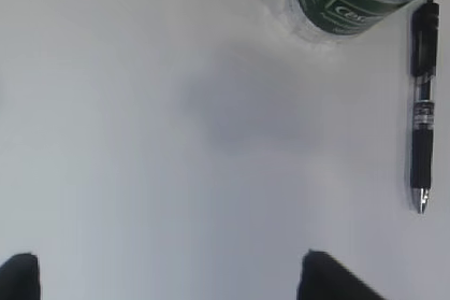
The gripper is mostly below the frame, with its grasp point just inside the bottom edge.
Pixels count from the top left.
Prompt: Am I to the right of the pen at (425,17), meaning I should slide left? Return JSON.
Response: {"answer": false}

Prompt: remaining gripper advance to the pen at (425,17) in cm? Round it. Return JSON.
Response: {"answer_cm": 26}

